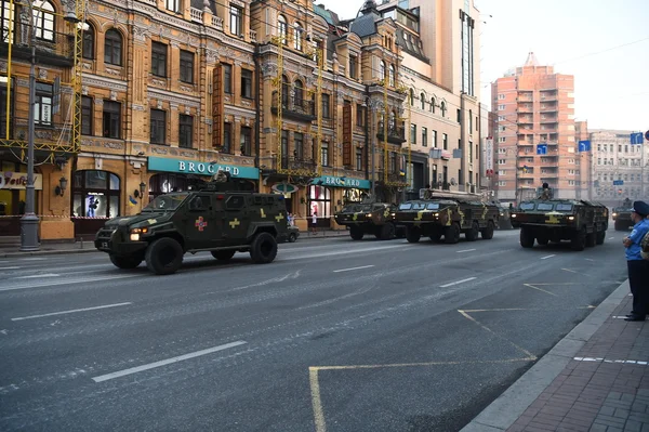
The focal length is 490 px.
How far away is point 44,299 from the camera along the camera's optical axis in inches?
330

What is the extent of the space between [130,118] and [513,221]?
19.6 m

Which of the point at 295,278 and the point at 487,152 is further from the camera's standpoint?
the point at 487,152

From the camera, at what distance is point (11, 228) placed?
21.8m

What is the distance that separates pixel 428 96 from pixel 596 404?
168 feet

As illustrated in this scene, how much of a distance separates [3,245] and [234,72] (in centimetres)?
1691

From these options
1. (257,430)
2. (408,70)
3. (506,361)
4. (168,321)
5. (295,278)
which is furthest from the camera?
(408,70)

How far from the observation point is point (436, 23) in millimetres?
54000

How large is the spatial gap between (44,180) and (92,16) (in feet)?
28.2

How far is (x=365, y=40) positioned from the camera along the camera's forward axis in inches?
1741

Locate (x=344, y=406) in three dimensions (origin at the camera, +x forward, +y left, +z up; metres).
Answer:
(4.10, -0.17, -1.60)

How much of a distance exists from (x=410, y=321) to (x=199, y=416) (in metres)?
4.13

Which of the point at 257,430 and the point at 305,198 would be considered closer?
the point at 257,430

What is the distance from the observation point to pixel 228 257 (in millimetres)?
15102

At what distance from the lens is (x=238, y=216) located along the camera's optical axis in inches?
555

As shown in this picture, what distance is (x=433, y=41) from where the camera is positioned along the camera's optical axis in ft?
178

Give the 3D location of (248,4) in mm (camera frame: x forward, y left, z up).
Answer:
(32438, 5055, 13983)

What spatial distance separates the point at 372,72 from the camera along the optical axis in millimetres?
43812

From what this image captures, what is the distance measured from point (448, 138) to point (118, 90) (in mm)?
38764

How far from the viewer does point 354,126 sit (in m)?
42.2

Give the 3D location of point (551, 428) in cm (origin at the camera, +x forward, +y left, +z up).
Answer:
(354, -164, -153)

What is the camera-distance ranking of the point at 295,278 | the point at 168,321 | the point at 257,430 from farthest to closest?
the point at 295,278 > the point at 168,321 > the point at 257,430

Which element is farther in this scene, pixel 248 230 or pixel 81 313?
pixel 248 230
